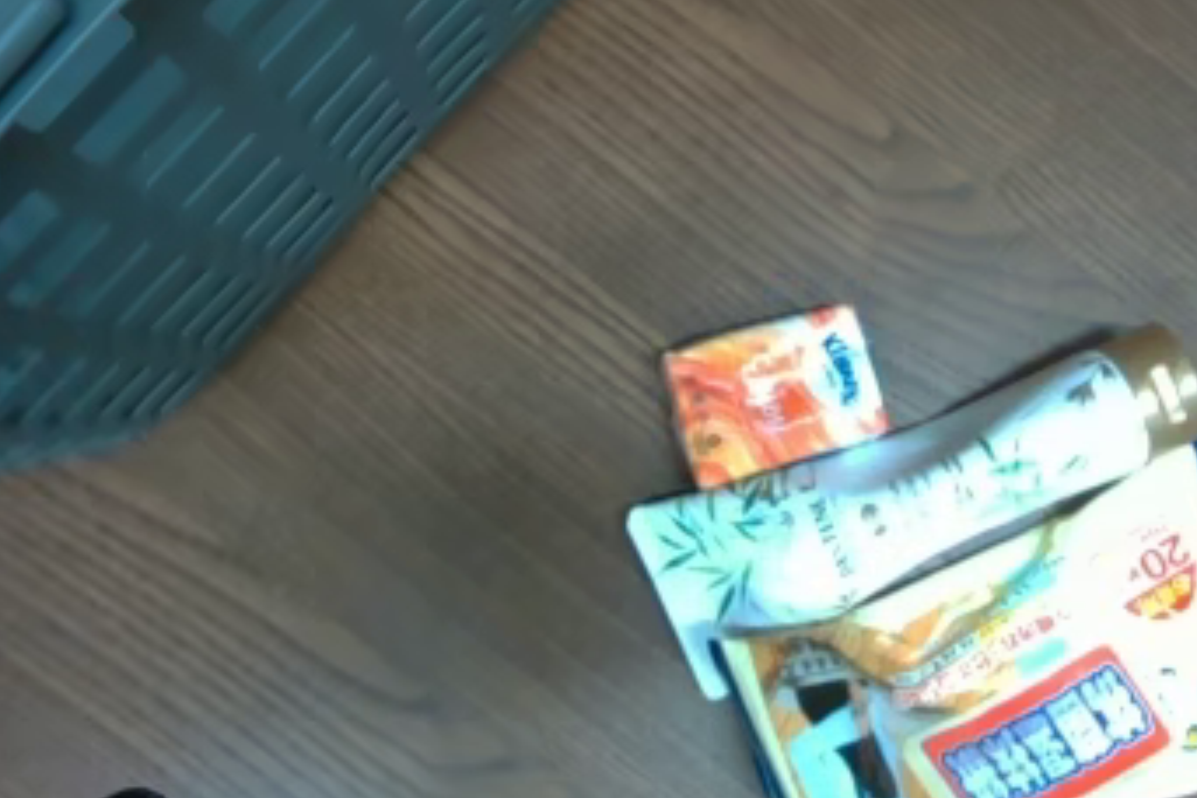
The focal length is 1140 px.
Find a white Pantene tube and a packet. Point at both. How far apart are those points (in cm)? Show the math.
White Pantene tube: pixel (768, 547), depth: about 41.1 cm
Packet: pixel (1062, 684), depth: about 42.1 cm
Difference in the image plane: about 12.0 cm
Depth difference = 42.1 - 41.1 = 1.0 cm
Distance = sqrt(difference in the image plane^2 + depth difference^2) = sqrt(12.0^2 + 1.0^2) = 12.0 cm
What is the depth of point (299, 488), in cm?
42.8
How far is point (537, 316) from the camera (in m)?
0.437
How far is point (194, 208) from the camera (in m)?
0.288
